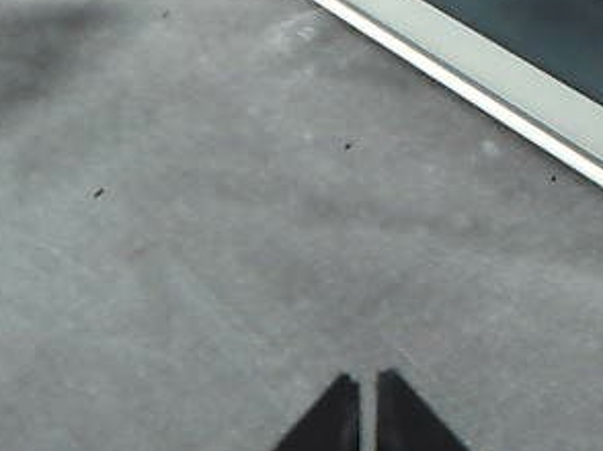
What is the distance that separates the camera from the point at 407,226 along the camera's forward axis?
412 mm

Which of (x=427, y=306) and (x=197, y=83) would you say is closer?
(x=427, y=306)

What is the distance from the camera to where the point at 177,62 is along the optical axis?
49.2 cm

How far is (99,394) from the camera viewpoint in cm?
39.0

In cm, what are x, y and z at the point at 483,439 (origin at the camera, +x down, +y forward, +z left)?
(8.2, 35.3, -6.9)

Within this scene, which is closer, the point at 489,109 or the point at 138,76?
the point at 489,109

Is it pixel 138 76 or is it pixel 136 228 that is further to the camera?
pixel 138 76

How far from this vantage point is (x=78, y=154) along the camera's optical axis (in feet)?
1.532

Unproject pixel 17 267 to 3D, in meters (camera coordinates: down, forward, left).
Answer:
(0.019, 0.434, 0.129)

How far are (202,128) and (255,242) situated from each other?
0.077 metres

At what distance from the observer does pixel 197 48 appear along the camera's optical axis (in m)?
0.496

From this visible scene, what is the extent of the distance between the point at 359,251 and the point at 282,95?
10.4 centimetres

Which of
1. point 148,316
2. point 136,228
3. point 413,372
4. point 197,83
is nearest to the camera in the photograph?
point 413,372

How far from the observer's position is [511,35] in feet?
1.236

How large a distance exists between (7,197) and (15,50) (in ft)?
0.337

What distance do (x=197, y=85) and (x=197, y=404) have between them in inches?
6.97

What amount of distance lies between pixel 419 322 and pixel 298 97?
5.61 inches

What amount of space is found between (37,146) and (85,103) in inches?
1.31

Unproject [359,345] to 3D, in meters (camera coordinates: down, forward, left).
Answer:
(0.050, 0.384, -0.024)

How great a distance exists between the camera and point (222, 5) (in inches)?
20.17

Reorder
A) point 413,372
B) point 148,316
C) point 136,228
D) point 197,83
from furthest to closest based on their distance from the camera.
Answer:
1. point 197,83
2. point 136,228
3. point 148,316
4. point 413,372

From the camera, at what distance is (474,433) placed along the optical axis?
0.355m

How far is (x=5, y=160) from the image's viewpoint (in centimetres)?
47.2
